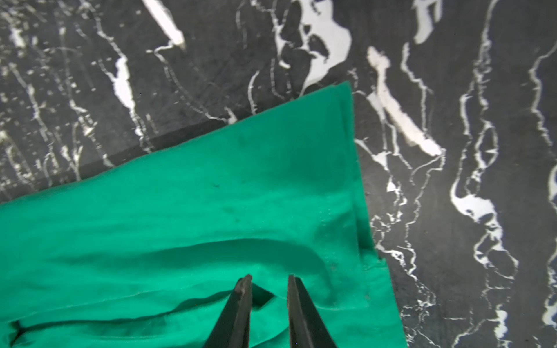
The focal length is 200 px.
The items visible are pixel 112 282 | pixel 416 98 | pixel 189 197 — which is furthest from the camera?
pixel 112 282

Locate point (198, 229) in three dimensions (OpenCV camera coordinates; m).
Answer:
(-0.054, 0.037, 0.147)

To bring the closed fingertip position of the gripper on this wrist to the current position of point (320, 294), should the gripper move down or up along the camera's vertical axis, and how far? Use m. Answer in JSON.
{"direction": "down", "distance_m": 0.036}

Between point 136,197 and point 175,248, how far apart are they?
0.152ft

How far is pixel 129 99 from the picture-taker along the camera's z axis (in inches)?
5.02

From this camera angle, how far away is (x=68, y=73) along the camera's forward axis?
0.126m

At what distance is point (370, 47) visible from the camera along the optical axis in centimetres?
10.8

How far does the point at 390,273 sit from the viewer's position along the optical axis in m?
0.150

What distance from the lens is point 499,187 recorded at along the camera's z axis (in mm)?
125

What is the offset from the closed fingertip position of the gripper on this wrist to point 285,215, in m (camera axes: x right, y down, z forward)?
(0.010, -0.025, 0.044)

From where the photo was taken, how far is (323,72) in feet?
0.373

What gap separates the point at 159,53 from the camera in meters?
0.118

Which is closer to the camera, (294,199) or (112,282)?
(294,199)

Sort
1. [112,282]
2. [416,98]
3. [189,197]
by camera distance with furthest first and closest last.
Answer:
[112,282]
[189,197]
[416,98]

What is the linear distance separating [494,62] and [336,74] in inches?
3.28

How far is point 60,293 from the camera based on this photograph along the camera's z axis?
174mm

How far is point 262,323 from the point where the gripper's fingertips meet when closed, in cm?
9.8

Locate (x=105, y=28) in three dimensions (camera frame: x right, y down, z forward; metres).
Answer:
(-0.098, -0.082, 0.116)

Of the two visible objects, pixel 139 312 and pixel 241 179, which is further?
pixel 139 312

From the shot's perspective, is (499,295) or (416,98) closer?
(416,98)

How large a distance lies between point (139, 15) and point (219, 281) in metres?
0.177

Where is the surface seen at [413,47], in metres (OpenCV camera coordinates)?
(0.079, -0.066, 0.107)

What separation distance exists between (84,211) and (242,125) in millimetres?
138

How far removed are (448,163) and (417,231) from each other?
0.156 ft

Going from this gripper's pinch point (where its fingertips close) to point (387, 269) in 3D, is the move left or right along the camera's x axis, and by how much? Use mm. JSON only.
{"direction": "right", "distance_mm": 89}

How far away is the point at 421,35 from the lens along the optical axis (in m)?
0.105
